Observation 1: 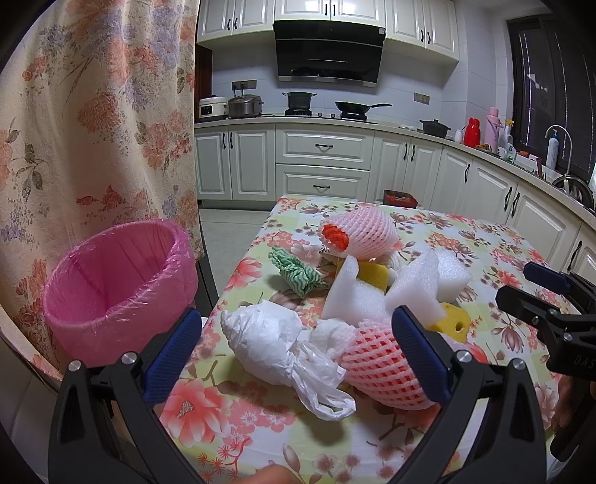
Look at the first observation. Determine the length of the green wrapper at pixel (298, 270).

Maybe 0.076 m.

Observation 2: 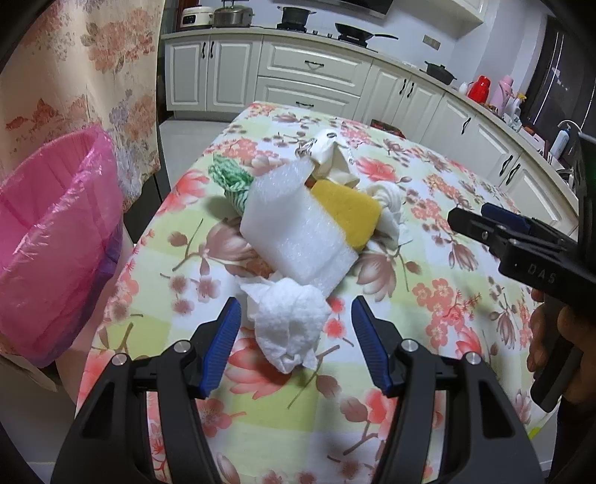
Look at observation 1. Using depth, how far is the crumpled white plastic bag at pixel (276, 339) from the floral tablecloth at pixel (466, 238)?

Somewhere around 0.509 m.

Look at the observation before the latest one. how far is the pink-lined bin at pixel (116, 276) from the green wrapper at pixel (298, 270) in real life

0.336 m or so.

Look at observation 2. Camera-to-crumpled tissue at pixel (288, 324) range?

Approximately 0.123 m.

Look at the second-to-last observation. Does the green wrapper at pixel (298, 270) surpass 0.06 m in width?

No

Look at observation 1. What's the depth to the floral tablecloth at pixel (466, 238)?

0.443 m.

